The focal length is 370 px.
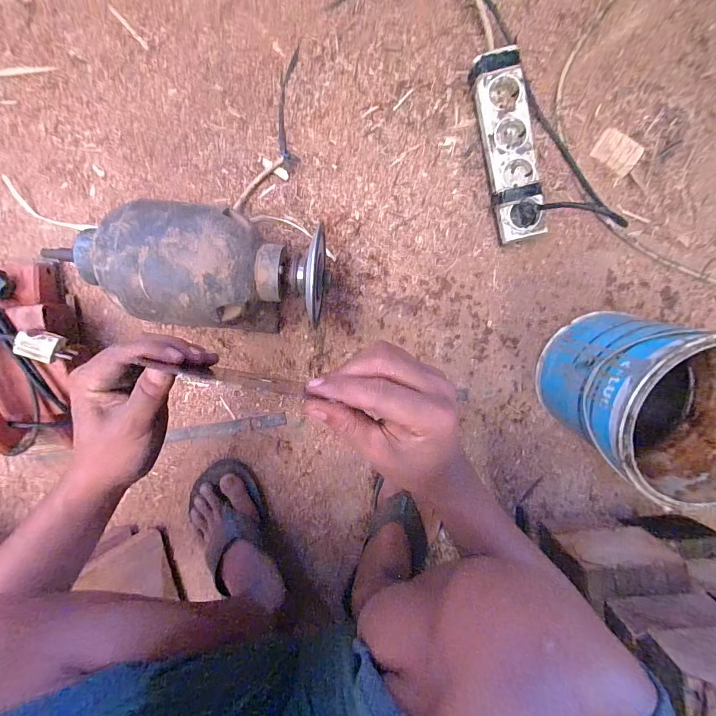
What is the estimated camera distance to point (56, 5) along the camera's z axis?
0.567 metres

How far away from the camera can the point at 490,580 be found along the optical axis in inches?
7.92

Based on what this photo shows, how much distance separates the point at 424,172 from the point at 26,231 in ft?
2.033

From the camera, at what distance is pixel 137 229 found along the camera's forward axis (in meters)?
0.372

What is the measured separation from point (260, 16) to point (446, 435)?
2.259ft

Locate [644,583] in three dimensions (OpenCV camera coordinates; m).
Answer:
(0.332, 0.262, 0.431)

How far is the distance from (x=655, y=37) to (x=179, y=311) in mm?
798

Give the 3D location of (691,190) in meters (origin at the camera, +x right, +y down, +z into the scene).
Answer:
(0.513, -0.257, 0.570)

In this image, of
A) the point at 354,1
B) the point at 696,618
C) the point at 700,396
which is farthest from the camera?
the point at 354,1

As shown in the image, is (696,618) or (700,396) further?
(700,396)

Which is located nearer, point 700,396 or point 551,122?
point 700,396

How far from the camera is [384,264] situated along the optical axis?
0.564 meters

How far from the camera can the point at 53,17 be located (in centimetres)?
56.6

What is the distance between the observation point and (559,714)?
13.9 cm

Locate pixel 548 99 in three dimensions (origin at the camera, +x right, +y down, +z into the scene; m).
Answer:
(0.287, -0.391, 0.561)

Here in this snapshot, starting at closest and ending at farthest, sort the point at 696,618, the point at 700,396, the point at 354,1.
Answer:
the point at 696,618
the point at 700,396
the point at 354,1

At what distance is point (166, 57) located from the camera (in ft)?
1.848

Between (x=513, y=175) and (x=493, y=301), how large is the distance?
178 millimetres

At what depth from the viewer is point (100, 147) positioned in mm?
566

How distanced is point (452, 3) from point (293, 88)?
0.902 ft

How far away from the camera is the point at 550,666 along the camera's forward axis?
15.0 cm

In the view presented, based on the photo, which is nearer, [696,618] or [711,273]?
[696,618]

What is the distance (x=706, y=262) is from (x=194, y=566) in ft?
3.099
